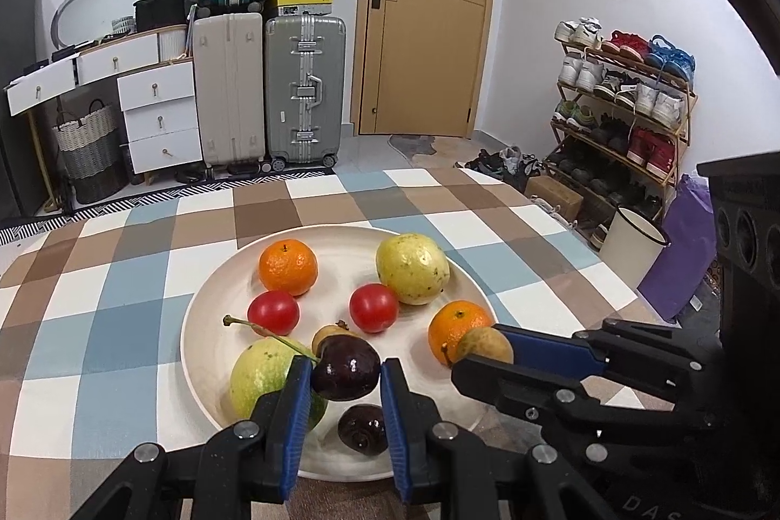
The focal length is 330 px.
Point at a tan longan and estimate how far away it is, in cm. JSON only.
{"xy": [485, 345], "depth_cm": 16.7}
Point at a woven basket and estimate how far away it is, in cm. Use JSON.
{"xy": [87, 152], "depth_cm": 135.7}
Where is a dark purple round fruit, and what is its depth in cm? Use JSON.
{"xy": [345, 374], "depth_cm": 13.0}
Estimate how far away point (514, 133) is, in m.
2.249
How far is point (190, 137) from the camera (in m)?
1.574
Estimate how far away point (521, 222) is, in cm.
41.8
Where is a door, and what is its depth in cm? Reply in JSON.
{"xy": [425, 38], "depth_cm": 199.5}
